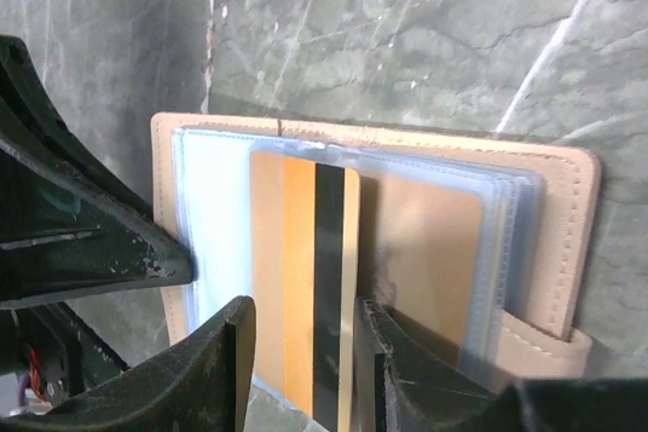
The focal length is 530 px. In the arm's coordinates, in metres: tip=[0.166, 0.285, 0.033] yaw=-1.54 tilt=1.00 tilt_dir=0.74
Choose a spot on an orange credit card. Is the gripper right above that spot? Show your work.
Orange credit card: pixel (299, 286)
Where the gripper would land: (335, 303)
Offset right in the picture ~ -0.017 m
Offset up in the picture ~ 0.003 m
Picture right, in the arm's axes = (cos(yaw), sin(yaw)) = (cos(-1.54), sin(-1.54)) = (0.031, -1.000)
Picture up, in the arm's axes = (-sin(yaw), cos(yaw)) = (1.000, 0.031)
Move = offset right * picture right + offset up * picture up = -0.017 * (0.031, -1.000) + 0.003 * (1.000, 0.031) = (0.002, 0.017) m
Target = tip + move = (0.166, 0.285) + (0.002, 0.017) = (0.168, 0.302) m
Length of the move = sqrt(0.002**2 + 0.017**2) = 0.017 m
Lined up (within 0.02 m)? 0.017 < 0.02, so yes
